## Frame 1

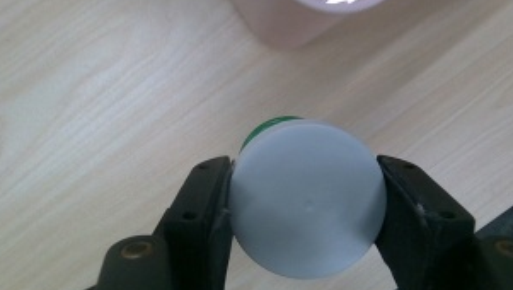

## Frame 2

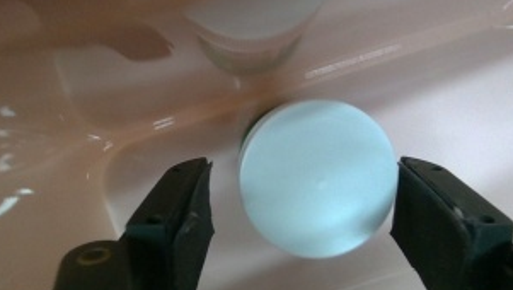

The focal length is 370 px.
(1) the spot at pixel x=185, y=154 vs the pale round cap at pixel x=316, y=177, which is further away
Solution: The spot at pixel x=185, y=154.
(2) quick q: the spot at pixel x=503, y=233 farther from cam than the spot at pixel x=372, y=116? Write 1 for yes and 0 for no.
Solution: 0
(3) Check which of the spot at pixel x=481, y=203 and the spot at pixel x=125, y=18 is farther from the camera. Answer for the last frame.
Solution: The spot at pixel x=125, y=18.
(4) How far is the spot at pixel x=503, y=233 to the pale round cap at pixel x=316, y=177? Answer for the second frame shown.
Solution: Roughly 1.5 in.
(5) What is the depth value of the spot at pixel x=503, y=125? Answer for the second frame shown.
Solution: Roughly 5.9 in.
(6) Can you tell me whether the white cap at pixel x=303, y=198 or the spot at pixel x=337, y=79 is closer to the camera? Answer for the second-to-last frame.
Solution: The white cap at pixel x=303, y=198.
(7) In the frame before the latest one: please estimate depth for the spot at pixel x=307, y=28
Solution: Roughly 9.3 in.
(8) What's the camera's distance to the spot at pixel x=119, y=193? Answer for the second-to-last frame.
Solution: Roughly 9.5 in.
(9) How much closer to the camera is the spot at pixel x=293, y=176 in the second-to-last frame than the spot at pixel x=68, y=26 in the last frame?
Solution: 1.7 in.
